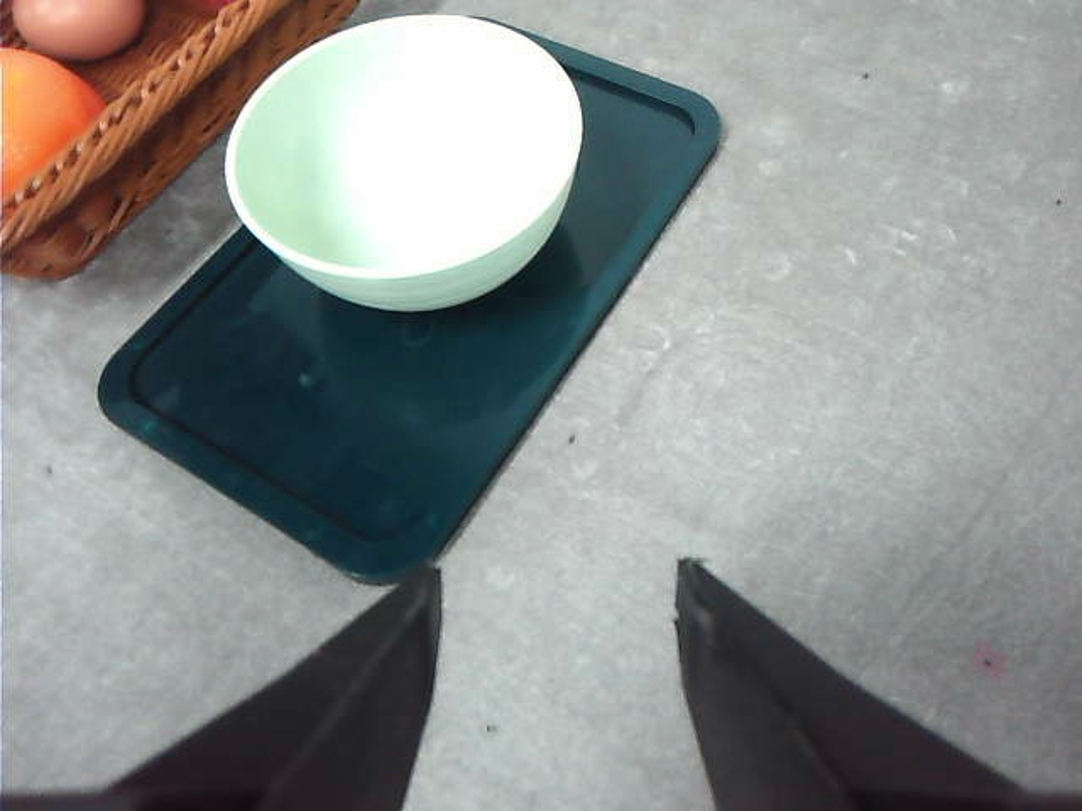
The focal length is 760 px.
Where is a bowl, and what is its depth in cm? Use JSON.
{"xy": [403, 159], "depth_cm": 33.8}
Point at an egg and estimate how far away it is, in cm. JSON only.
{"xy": [61, 29], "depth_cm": 37.3}
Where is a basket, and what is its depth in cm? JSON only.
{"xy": [181, 83], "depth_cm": 31.9}
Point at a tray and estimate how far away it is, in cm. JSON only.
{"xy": [359, 426], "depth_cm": 30.0}
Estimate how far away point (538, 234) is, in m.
0.282
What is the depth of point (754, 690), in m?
0.086
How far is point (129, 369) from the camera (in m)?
0.315
